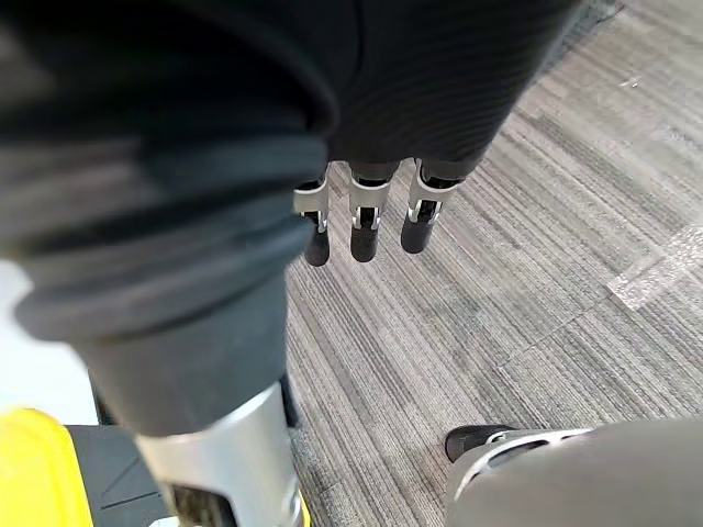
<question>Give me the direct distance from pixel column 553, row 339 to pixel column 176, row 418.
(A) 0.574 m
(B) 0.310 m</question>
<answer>A</answer>
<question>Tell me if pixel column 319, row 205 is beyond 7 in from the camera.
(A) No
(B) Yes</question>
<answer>A</answer>
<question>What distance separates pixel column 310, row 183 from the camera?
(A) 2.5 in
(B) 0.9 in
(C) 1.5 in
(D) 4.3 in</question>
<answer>D</answer>
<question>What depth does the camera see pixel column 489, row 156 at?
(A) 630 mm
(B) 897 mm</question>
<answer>A</answer>
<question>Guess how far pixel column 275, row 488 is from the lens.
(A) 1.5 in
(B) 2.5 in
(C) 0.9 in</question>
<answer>B</answer>
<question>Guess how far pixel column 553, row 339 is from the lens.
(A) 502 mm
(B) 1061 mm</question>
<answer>A</answer>
